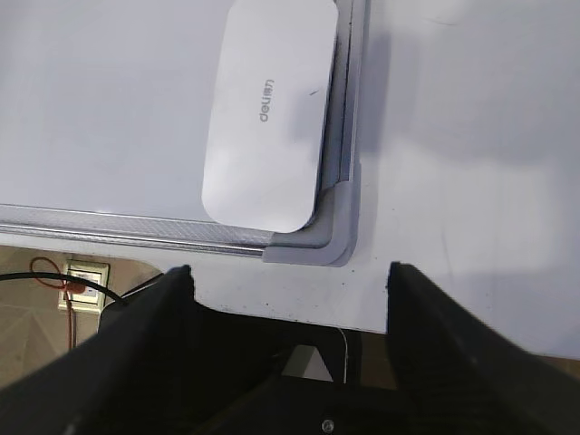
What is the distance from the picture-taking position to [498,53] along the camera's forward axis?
10.19 inches

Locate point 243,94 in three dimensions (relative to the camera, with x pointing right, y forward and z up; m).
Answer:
(-0.026, 0.235, 0.056)

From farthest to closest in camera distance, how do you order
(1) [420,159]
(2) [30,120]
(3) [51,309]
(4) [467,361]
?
(3) [51,309] → (2) [30,120] → (1) [420,159] → (4) [467,361]

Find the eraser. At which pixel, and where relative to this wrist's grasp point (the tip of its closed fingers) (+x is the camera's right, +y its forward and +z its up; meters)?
(268, 114), offset (-0.011, 0.110, 0.070)

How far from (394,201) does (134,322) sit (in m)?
0.197

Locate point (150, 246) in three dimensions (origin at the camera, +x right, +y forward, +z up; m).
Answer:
(-0.084, 0.265, -0.027)

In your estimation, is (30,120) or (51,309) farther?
(51,309)

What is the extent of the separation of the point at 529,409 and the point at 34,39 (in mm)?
348

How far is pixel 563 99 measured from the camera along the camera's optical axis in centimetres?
25.0

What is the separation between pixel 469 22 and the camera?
0.264m

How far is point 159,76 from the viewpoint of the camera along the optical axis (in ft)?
0.931

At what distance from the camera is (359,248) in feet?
0.857

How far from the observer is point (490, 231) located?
0.250 metres

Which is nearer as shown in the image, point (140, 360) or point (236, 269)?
point (140, 360)

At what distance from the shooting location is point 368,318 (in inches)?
10.07

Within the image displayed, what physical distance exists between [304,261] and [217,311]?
0.229 ft

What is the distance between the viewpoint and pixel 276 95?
232 mm

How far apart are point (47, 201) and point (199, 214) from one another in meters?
0.102
